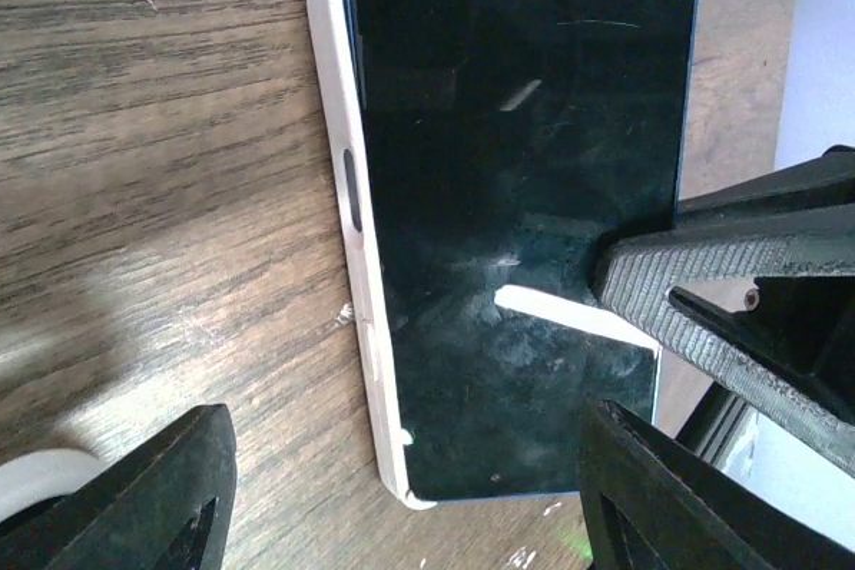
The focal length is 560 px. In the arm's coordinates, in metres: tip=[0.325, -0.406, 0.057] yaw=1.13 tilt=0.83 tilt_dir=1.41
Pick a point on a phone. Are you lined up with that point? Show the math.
Phone: pixel (503, 50)
Spot straight below the gripper: (261, 356)
Error right in the picture ≈ 0.042 m
Error up in the picture ≈ 0.065 m
Picture right, in the arm's axes = (cos(yaw), sin(yaw)) = (cos(1.13), sin(1.13)) = (0.427, 0.904)
Picture up, in the arm's axes = (-sin(yaw), cos(yaw)) = (-0.904, 0.427)
Move = error right × picture right + error up × picture up = 0.042 × (0.427, 0.904) + 0.065 × (-0.904, 0.427) = (-0.041, 0.066) m
Target = tip + move = (0.325, -0.406) + (-0.041, 0.066) = (0.284, -0.340) m
Length of the move = √((-0.041)² + 0.066²) = 0.078 m
Lined up (within 0.02 m)? 0.078 ≥ 0.02, so no
